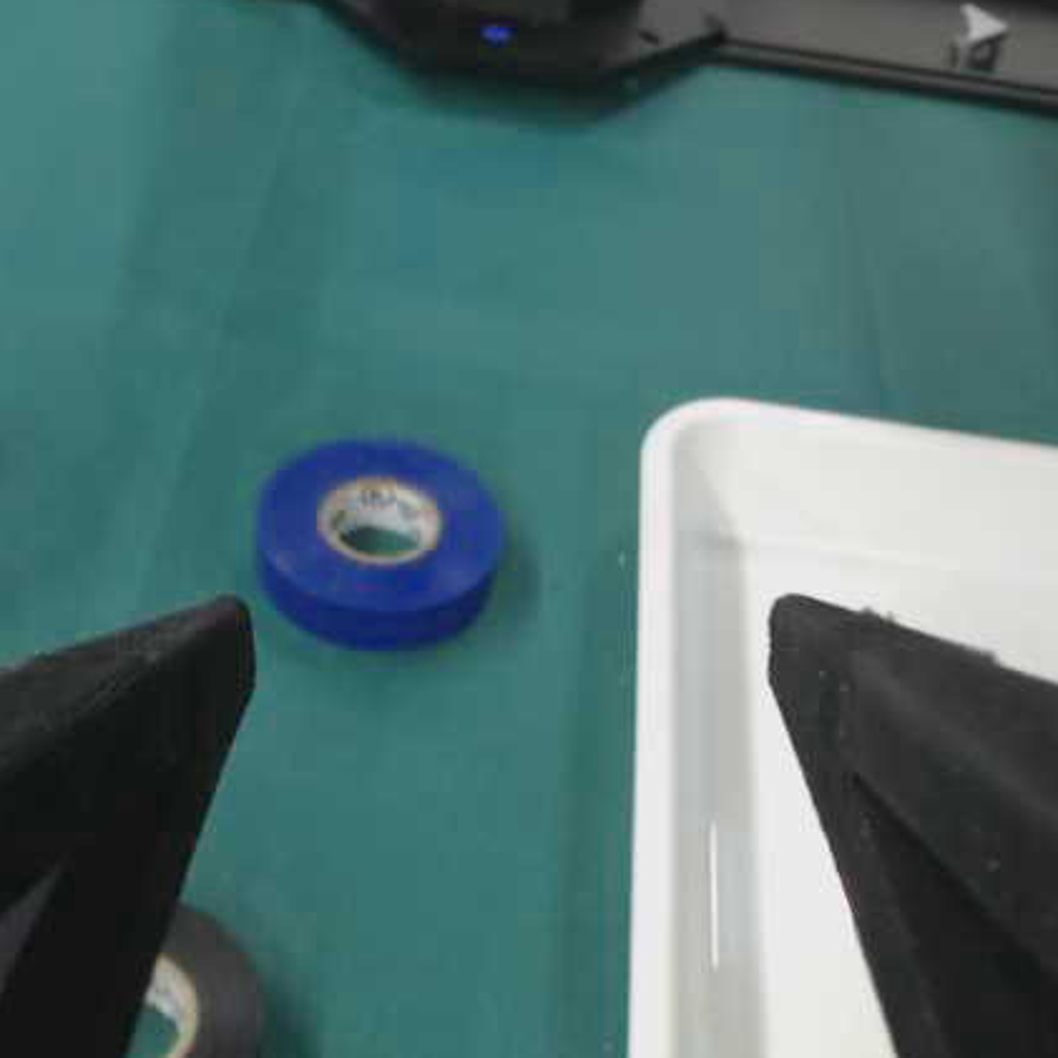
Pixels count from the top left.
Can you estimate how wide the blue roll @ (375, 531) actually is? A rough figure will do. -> about 71 millimetres
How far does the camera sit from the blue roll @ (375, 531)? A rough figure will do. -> about 499 millimetres
